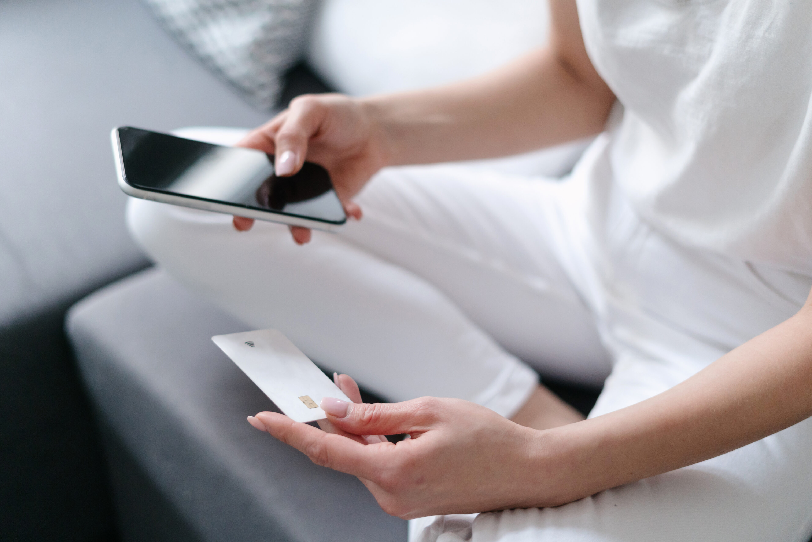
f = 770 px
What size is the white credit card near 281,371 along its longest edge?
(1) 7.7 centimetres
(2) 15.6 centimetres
(1)
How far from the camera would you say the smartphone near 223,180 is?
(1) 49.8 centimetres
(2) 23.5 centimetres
(1)
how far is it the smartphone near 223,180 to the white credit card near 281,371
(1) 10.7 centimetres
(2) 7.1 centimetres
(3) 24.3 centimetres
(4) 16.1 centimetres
(4)
